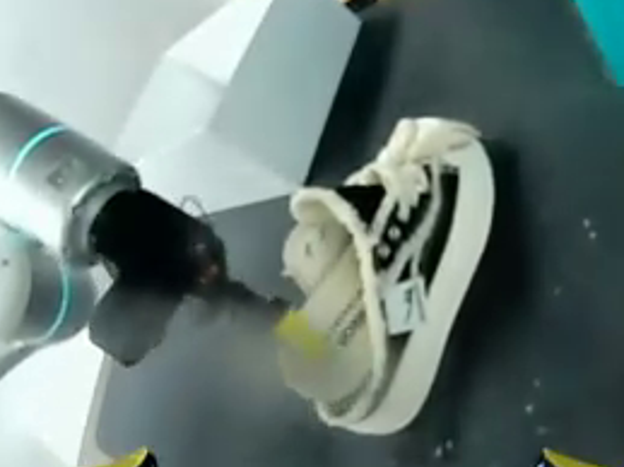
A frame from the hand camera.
width of the shoe seen at (381,253) in scene: 13.8cm
the shoe seen at (381,253) overall length: 23.9cm
